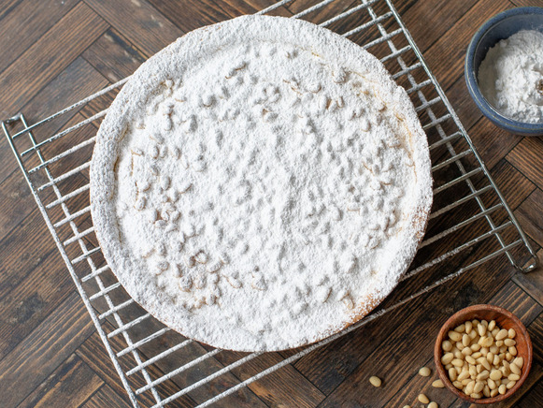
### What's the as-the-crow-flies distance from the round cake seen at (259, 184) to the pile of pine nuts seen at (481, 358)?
~21.5 cm

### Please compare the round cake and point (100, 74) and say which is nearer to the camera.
the round cake

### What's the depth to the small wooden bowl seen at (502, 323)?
~47.6 cm

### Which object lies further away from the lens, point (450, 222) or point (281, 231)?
point (450, 222)

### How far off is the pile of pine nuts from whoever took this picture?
~47.0 cm

